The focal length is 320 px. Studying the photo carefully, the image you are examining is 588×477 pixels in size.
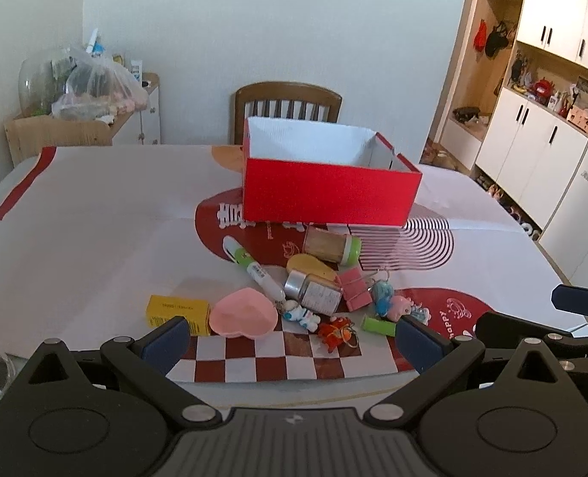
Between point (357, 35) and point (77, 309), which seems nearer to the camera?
point (77, 309)

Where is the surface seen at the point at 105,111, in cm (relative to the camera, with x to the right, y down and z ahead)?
(-51.3, -34.8, 71.2)

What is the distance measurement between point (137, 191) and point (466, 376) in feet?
1.885

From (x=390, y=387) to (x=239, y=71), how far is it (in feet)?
4.020

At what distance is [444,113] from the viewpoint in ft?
9.505

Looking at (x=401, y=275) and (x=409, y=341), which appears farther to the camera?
(x=401, y=275)

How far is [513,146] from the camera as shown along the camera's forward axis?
81.33 inches

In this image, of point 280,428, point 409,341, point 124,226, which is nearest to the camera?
point 280,428

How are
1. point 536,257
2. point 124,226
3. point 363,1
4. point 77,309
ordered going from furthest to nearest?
point 363,1 > point 536,257 > point 124,226 > point 77,309

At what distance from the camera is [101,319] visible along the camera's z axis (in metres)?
0.327

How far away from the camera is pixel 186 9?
0.942m

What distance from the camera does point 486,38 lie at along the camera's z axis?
2258 millimetres

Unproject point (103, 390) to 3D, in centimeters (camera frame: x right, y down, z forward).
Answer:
(-4.5, 3.6, 6.0)

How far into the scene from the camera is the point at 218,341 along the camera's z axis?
33.4 cm

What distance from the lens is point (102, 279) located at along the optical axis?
372mm

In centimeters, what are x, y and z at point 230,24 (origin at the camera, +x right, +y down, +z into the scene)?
(-24.2, -82.7, 101.8)

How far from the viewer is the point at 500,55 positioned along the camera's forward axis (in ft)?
7.534

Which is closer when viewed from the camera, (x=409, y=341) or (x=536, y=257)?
(x=409, y=341)

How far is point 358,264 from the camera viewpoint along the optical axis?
1.535 ft

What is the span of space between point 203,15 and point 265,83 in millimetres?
385

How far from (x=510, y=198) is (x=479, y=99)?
48.94 inches

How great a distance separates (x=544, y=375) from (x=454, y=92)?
342.3 cm

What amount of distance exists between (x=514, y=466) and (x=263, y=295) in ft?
1.083
